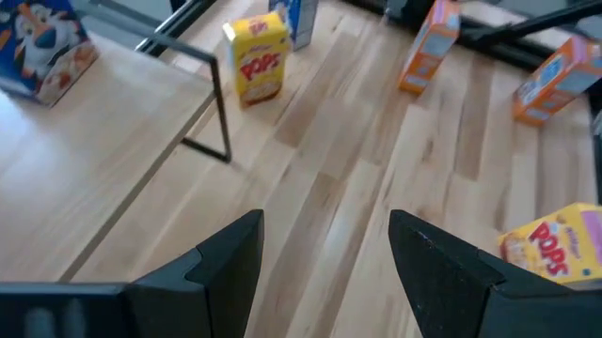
To center on the blue cereal box at <47, 50>, the arm must translate left.
The straight-line distance between the gripper tips and the yellow cereal box at <256, 34> is 32.8 cm.
The approach depth from the fingertips to the blue cereal box at <47, 50> is about 16.1 cm.
